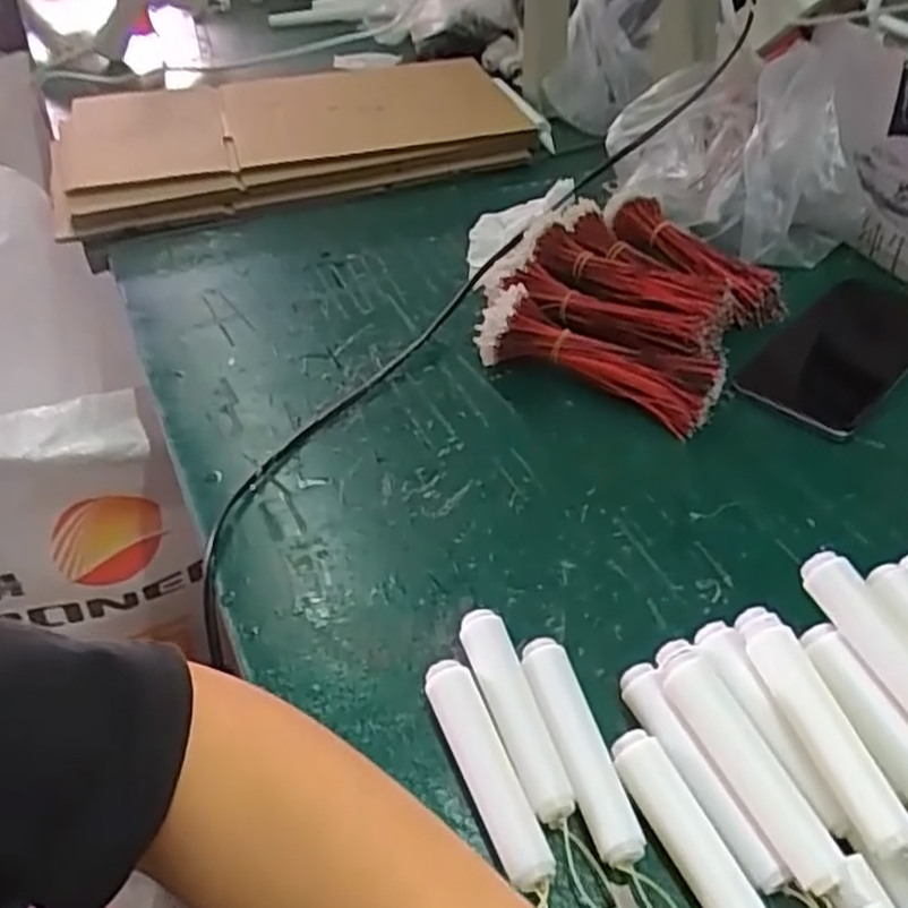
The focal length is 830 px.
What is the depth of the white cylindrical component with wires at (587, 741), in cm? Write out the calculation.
Endpoints: (534, 641), (630, 864)
True size ≈ 9.3 cm
Size in the image = √((630 − 534)² + (864 − 641)²) = 243 px
Distance from the camera = focal length × true size ÷ size in the image = 830 × 9.3 ÷ 243 = 31.8 cm
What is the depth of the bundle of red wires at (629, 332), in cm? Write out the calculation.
Endpoints: (530, 225), (779, 317)
True size ≈ 17.2 cm
Size in the image = √((779 − 530)² + (317 − 225)²) = 265 px
Distance from the camera = focal length × true size ÷ size in the image = 830 × 17.2 ÷ 265 = 53.9 cm
